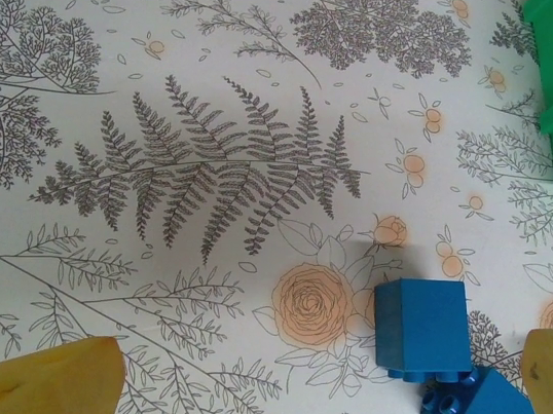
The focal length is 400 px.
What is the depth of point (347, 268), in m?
0.204
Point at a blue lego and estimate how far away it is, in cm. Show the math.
Pixel: (420, 316)
Endpoints: (423, 280), (423, 381)
Size in pixels = 381 - 280 = 101 px
Real size ≈ 4.2 cm
Distance from the camera = focal length · real size / size in pixels = 400 · 4.2 / 101 = 16.6 cm
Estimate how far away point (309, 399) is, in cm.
18.2
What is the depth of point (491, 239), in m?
0.228
